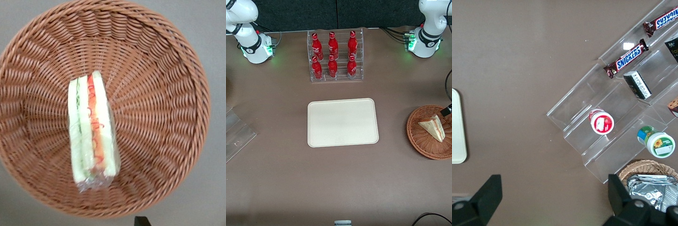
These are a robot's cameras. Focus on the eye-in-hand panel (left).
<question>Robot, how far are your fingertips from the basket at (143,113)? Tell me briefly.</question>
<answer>9.1 inches in a straight line.</answer>
